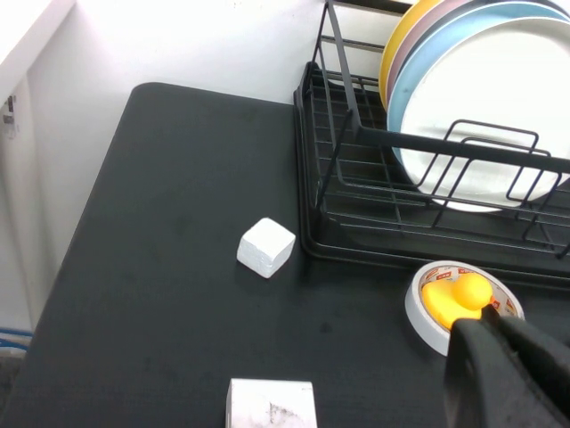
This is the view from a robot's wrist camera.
the white block width estimate:
4.4 centimetres
measured depth of the duck:
44.4 centimetres
camera-to-white block distance:
44.7 centimetres
